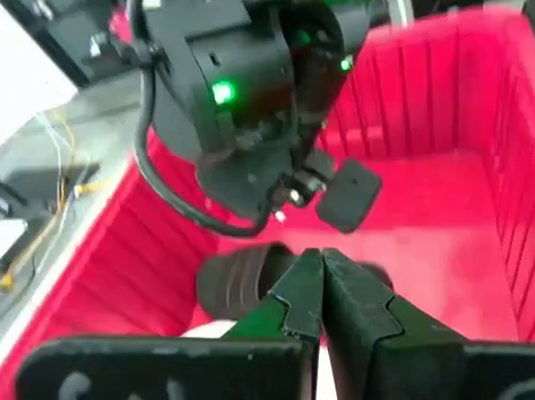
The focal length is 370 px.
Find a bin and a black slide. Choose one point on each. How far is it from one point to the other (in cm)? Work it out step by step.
Bin: at (489, 231), depth ~ 45.1 cm
Black slide: at (236, 276), depth ~ 46.9 cm
Offset across the image ~ 32.0 cm
Depth offset = 46.9 - 45.1 = 1.8 cm
Total distance = sqrt(offset across the image**2 + depth offset**2) = sqrt(32.0**2 + 1.8**2) = 32.1 cm
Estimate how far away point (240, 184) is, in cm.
24.7
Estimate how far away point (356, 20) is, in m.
0.209
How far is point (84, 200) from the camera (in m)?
2.827
